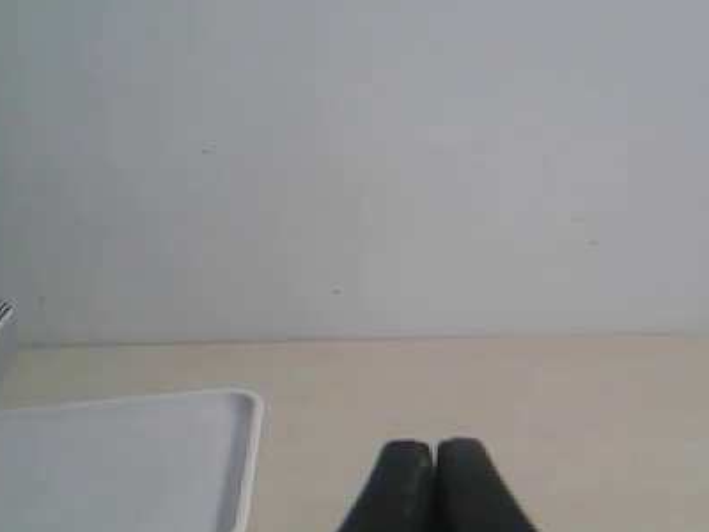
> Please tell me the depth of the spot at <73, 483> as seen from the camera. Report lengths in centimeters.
Approximately 54.5 centimeters.
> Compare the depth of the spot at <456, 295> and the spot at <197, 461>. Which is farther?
The spot at <456, 295>.
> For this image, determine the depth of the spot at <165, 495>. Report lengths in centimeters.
Approximately 52.3 centimeters.
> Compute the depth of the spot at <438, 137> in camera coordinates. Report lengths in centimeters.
Approximately 63.3 centimeters.
